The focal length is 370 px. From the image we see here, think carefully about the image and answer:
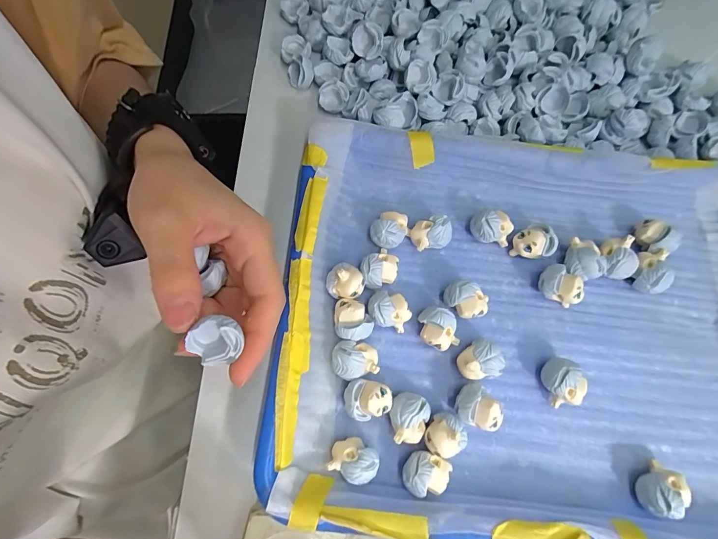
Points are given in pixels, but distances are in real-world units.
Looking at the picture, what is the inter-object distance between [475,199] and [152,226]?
0.714 ft

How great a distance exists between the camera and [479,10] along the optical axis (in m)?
0.300

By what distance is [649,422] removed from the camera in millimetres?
242

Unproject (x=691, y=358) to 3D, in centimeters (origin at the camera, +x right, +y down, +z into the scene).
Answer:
(22.3, 6.0, 25.2)

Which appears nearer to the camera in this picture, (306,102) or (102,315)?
(102,315)

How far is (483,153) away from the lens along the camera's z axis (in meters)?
0.264

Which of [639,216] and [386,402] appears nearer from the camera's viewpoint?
[386,402]

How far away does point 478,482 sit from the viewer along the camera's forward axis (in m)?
0.228

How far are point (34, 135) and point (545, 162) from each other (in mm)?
302

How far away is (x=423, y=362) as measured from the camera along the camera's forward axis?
24.6 centimetres

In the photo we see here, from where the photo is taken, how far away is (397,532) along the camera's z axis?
195 millimetres

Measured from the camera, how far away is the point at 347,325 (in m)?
0.233

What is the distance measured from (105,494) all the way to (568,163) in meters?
0.453

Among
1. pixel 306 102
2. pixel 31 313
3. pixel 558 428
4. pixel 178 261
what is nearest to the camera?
pixel 178 261

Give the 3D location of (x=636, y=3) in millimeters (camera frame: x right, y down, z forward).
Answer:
(236, -226, 322)

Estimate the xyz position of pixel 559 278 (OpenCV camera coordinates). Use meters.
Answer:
(0.130, 0.006, 0.243)

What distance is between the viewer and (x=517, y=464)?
9.12 inches

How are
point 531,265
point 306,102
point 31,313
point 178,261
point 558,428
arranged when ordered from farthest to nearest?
point 306,102 → point 531,265 → point 558,428 → point 31,313 → point 178,261

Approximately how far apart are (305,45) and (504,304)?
257 mm

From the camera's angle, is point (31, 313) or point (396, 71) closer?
point (31, 313)

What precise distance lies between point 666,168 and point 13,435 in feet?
1.506

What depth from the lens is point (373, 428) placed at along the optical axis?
0.234 meters

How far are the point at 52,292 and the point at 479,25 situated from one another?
357mm
